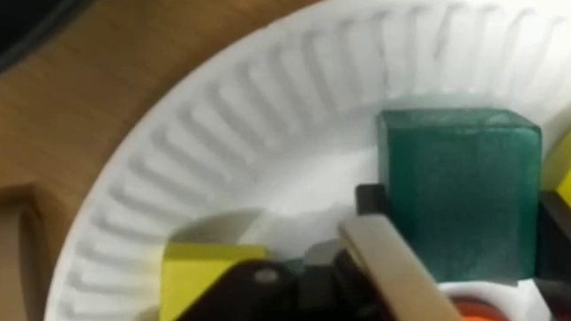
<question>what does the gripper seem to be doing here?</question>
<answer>picking up or placing a block</answer>
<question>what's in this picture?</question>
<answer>a robot gripper is over a white paper plate with a dark green block, some yellow pieces and something orange-red on or near it, all on a wooden surface.</answer>
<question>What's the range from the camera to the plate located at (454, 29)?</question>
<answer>6.4 inches.</answer>
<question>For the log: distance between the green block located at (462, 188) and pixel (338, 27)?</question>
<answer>2.0 inches.</answer>
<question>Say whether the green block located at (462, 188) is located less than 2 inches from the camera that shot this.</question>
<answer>No.</answer>
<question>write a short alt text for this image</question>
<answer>close-up of a gripper reaching toward colorful blocks on a white paper plate.</answer>
